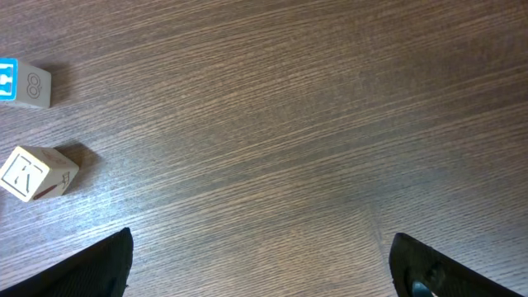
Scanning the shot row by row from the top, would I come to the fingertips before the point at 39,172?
No.
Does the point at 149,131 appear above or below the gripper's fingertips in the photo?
The point at 149,131 appears above the gripper's fingertips in the photo.
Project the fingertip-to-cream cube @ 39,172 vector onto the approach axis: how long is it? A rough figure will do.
0.09 meters more.
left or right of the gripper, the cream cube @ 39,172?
Should be left.
